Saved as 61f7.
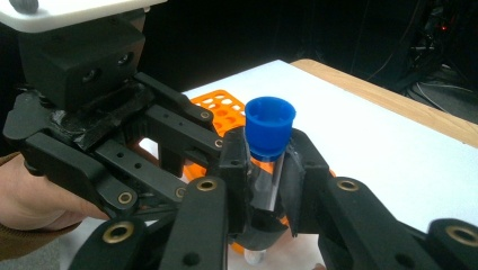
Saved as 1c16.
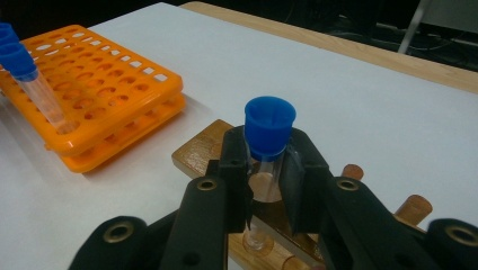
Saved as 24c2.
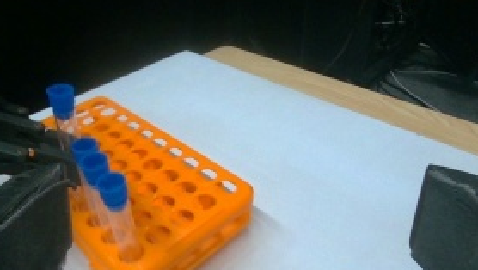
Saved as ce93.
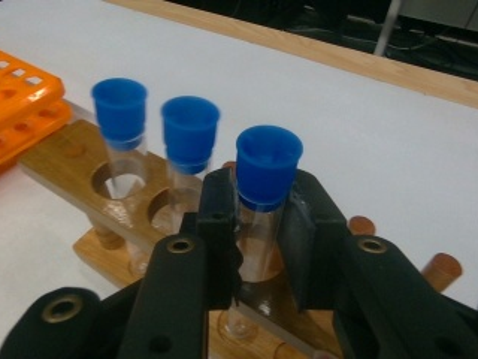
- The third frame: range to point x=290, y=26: 157.5 centimetres
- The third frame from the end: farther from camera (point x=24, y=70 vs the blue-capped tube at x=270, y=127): point x=24, y=70
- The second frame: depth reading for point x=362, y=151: 22.6 centimetres
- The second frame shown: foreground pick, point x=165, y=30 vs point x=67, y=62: point x=67, y=62
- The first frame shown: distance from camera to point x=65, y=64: 9.1 centimetres
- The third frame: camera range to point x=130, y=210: 21.3 centimetres
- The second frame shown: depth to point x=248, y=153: 7.8 centimetres
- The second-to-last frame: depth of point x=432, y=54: 207.1 centimetres
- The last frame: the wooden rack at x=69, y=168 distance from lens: 12.8 centimetres
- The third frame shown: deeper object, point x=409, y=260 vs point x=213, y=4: point x=213, y=4
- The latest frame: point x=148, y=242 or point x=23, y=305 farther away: point x=23, y=305
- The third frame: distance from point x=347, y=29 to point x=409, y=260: 134.7 centimetres
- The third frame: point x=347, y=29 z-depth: 151.2 centimetres
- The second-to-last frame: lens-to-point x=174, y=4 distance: 144.5 centimetres
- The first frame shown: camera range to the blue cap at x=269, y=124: 6.9 centimetres
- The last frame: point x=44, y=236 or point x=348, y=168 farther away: point x=348, y=168
